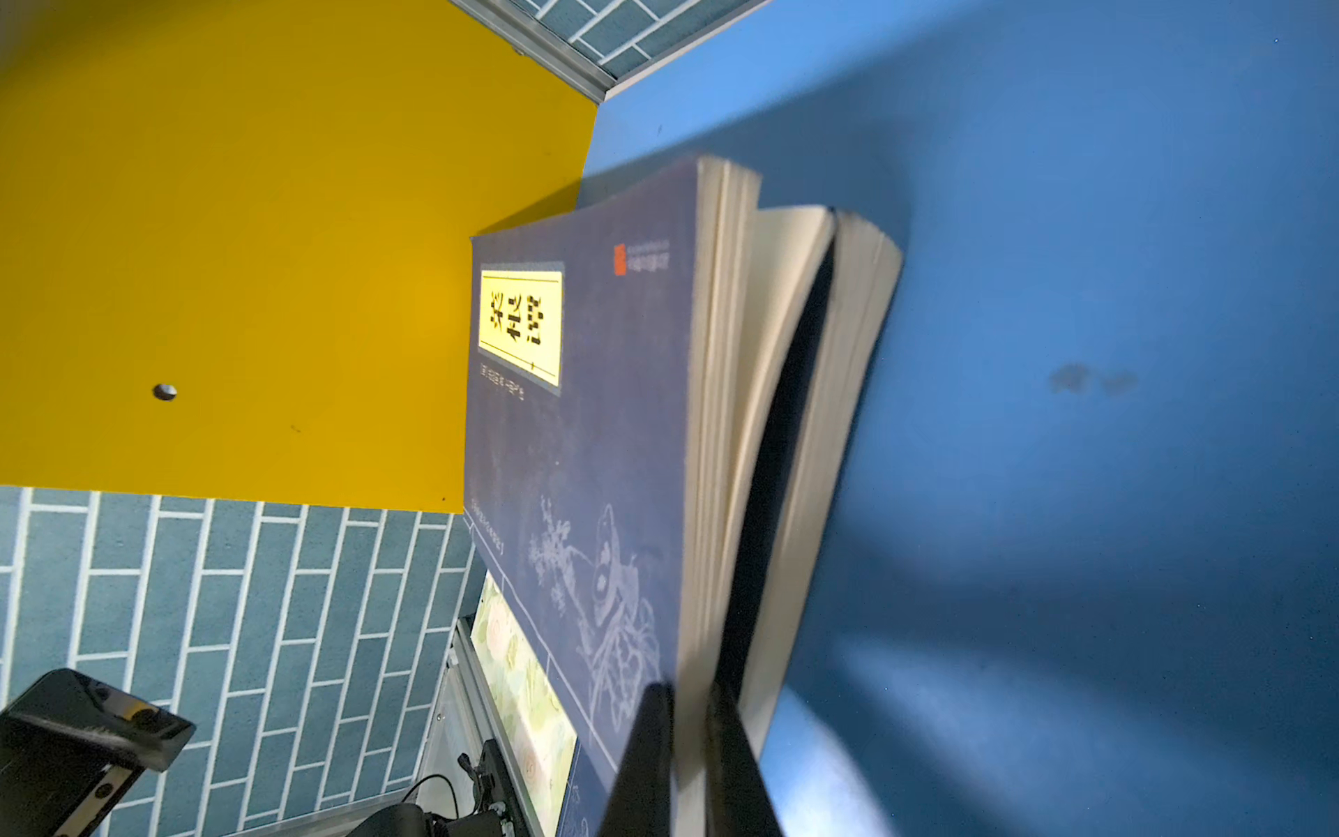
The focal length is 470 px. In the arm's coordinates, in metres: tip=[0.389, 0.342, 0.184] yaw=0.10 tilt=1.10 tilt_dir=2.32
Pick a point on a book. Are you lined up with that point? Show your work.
Book: pixel (676, 323)
Spot straight below the gripper: (758, 693)
Gap right in the image ≈ 0.025 m (measured parallel to the ground, though from here the point appears left of the landing spot)
Gap up in the image ≈ 0.062 m
Image right, in the arm's axes = (cos(yaw), sin(yaw)) = (cos(0.10), sin(0.10)) = (0.995, 0.100)
Image up, in the arm's axes = (-sin(yaw), cos(yaw)) = (-0.100, 0.995)
Move = gap right * image right + gap up * image up = 0.025 * (0.995, 0.100) + 0.062 * (-0.100, 0.995) = (0.019, 0.064) m
New position = tip + move = (0.389, 0.342) + (0.019, 0.064) = (0.408, 0.406) m
Distance to move = sqrt(0.019^2 + 0.064^2) = 0.067 m
Lined up (within 0.02 m)? 0.067 >= 0.02, so no
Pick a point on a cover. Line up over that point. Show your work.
Cover: pixel (583, 280)
Spot straight below the gripper: (758, 693)
Gap right in the image ≈ -0.011 m
Gap up in the image ≈ 0.091 m
Image right, in the arm's axes = (cos(yaw), sin(yaw)) = (cos(0.10), sin(0.10)) = (0.995, 0.100)
Image up, in the arm's axes = (-sin(yaw), cos(yaw)) = (-0.100, 0.995)
Move = gap right * image right + gap up * image up = -0.011 * (0.995, 0.100) + 0.091 * (-0.100, 0.995) = (-0.020, 0.089) m
New position = tip + move = (0.389, 0.342) + (-0.020, 0.089) = (0.369, 0.431) m
Distance to move = sqrt((-0.020)^2 + 0.089^2) = 0.091 m
Lined up before the move (within 0.02 m)? 0.091 >= 0.02, so no
